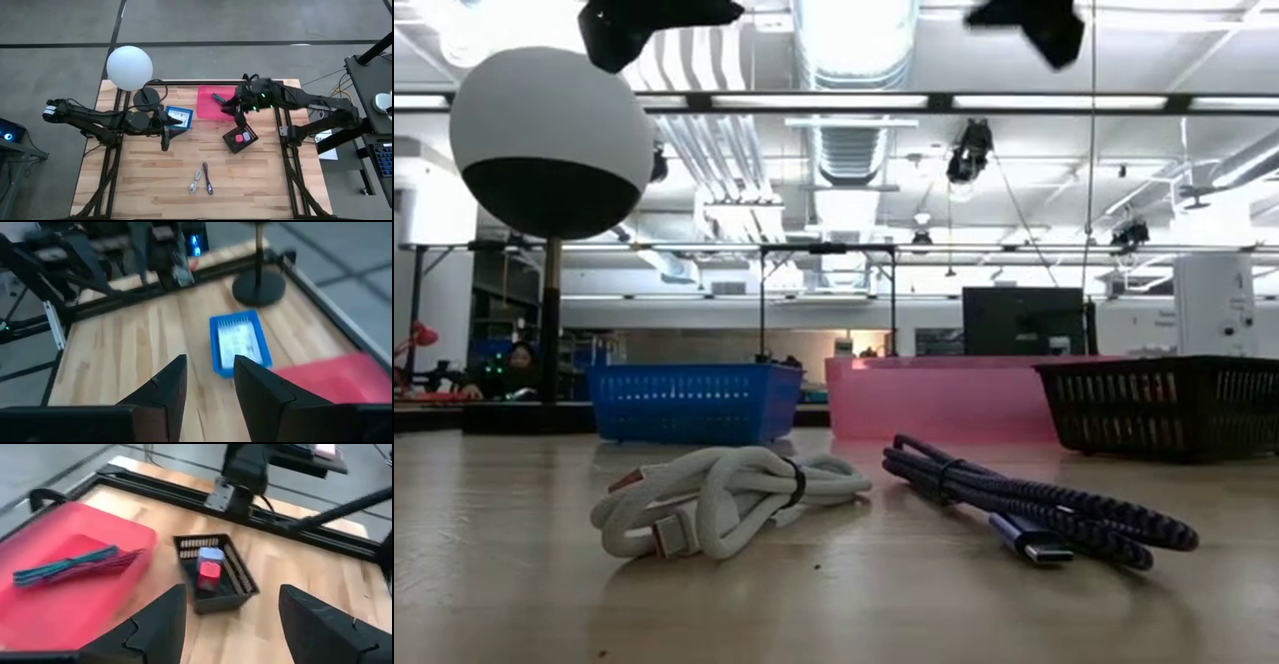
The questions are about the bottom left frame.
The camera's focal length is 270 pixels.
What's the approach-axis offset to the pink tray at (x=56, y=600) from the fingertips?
Along the tool axis, the pink tray at (x=56, y=600) sits beyond the tool tip by 0.264 m.

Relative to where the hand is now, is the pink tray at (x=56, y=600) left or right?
The lateral correction needed for the pink tray at (x=56, y=600) is to the left.

